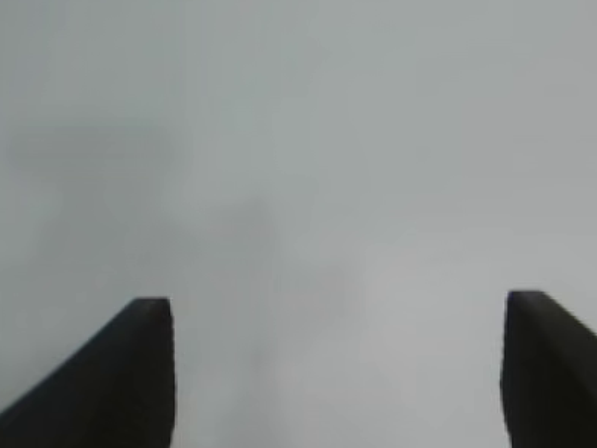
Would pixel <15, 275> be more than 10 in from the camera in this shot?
Yes
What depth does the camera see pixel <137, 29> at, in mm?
Its depth is about 467 mm.
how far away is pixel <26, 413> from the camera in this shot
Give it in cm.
Looks like 8.7 cm.
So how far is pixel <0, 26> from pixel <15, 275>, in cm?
Straight line: 18.2 cm.
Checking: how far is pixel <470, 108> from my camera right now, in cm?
About 41.1 cm.
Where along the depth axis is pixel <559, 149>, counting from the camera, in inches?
Looks like 15.5 in.
